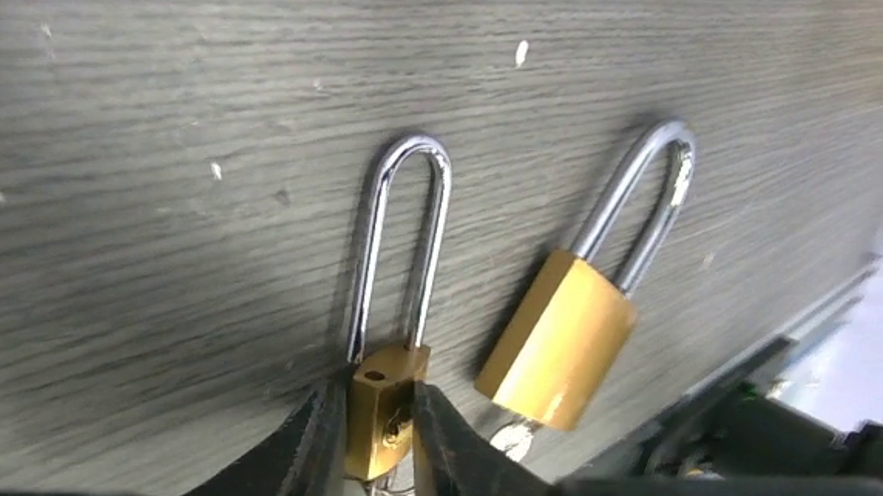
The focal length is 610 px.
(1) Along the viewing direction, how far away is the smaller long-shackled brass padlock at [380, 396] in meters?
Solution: 0.139 m
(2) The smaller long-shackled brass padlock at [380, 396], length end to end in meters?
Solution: 0.080 m
